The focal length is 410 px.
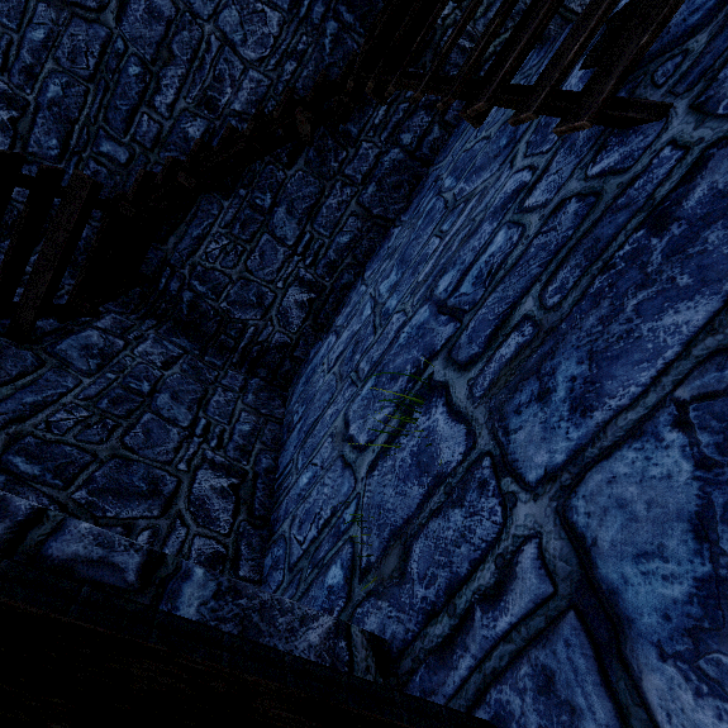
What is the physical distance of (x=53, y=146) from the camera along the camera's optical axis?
19.2ft

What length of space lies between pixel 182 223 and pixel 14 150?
2541mm

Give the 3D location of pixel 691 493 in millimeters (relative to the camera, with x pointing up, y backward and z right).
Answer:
(-369, -1213, 944)

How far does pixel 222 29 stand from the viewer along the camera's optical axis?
5571 millimetres

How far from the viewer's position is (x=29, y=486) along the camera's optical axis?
10.5ft

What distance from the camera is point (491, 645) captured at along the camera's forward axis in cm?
152

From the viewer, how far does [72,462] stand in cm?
362

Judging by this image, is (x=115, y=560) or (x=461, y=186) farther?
(x=461, y=186)

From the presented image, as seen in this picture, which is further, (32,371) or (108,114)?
(108,114)

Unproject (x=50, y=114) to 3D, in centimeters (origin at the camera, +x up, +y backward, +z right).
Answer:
(368, -570, -463)

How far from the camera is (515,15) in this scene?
448 cm

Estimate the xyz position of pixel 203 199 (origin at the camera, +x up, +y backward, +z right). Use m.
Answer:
(2.67, -6.37, -2.60)

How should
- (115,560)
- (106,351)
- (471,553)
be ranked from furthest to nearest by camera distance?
(106,351) > (471,553) > (115,560)

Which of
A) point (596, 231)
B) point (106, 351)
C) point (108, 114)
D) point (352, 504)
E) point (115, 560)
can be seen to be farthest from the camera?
point (108, 114)

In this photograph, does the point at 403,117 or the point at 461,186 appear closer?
the point at 461,186

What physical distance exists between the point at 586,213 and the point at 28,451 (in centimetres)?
461

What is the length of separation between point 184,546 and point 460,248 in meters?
3.64

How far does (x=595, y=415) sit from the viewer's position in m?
1.61

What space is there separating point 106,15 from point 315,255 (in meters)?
4.33

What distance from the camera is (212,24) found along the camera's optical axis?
18.2ft

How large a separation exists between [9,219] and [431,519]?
774cm

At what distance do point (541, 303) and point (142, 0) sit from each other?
273 inches

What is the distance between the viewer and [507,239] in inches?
117
